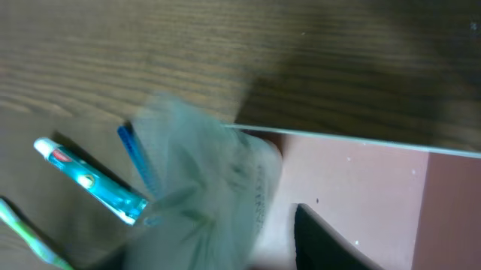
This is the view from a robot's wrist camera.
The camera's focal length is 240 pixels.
Along the direction of approach, how far does the green toothbrush lie ahead of the tips (cm)? Number only. 13.4
Does the end effector have to travel left to line up with the green toothbrush? (Y/N) Y.
Need the vertical delta between the gripper's pointing axis and the green toothbrush in end-effector coordinates. (Unit: cm) Number only. Count up as positive. -18.5
